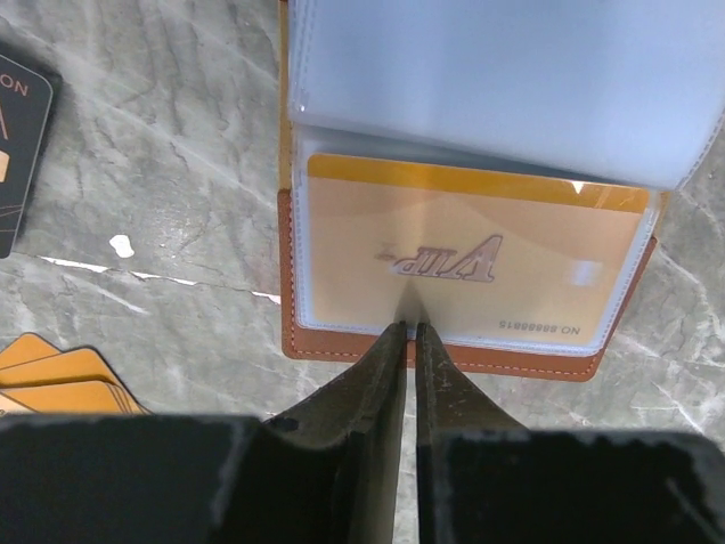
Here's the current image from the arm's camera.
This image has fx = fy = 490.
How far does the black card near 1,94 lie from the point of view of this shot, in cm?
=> About 11.2 cm from the camera.
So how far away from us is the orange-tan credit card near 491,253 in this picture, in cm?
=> Somewhere near 13.4 cm.
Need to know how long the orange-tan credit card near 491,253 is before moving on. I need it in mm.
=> That's around 94 mm.
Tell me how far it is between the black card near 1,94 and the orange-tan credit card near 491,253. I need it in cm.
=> Around 12.3 cm.
